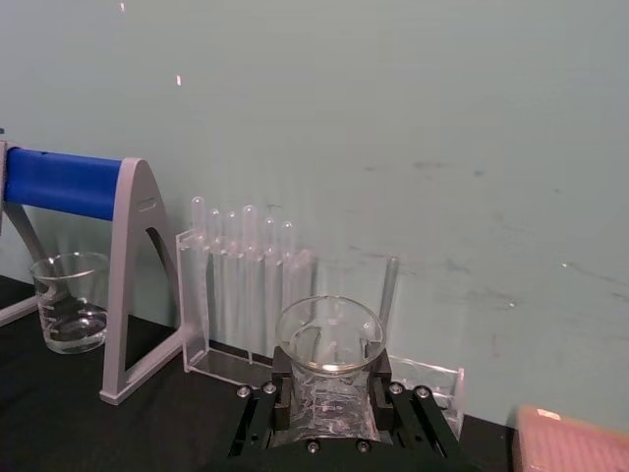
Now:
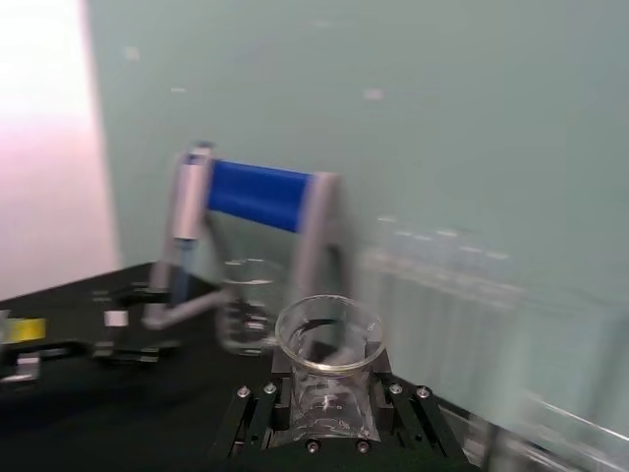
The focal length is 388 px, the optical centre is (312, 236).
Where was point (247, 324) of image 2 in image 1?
[74, 321]
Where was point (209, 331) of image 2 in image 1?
[34, 336]
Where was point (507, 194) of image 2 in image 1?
[303, 171]
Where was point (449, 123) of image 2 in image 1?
[251, 108]
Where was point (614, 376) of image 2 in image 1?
[392, 311]
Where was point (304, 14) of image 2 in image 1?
out of view
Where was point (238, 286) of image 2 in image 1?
[60, 282]
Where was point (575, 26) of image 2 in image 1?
[335, 28]
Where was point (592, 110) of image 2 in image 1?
[354, 99]
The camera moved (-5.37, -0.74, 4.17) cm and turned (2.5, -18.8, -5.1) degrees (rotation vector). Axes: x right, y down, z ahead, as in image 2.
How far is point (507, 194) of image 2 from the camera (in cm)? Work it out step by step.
Match in image 1: (303, 171)
Lens distortion: small
Corrected for the turn = (303, 171) rotated by (-2.5, 18.8, 5.1) degrees = (439, 191)
Shift in x = 439 - 507 = -68 px
Pixels from centre = 439 - 312 = 127 px
Depth = (focal length * move right - pixels from centre * move ahead) / shift = (388 * (-5.37) - 127 * 4.17) / (-68) = (-2083.56 - 529.59) / (-68) = -2613.15 / (-68) = 38.4 cm
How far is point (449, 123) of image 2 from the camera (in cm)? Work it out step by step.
Match in image 1: (251, 108)
Lens distortion: small
Corrected for the turn = (251, 108) rotated by (-2.5, 18.8, 5.1) degrees = (390, 127)
Shift in x = 390 - 449 = -59 px
Pixels from centre = 390 - 312 = 78 px
Depth = (focal length * move right - pixels from centre * move ahead) / shift = (388 * (-5.37) - 78 * 4.17) / (-59) = (-2083.56 - 325.26) / (-59) = -2408.82 / (-59) = 40.8 cm
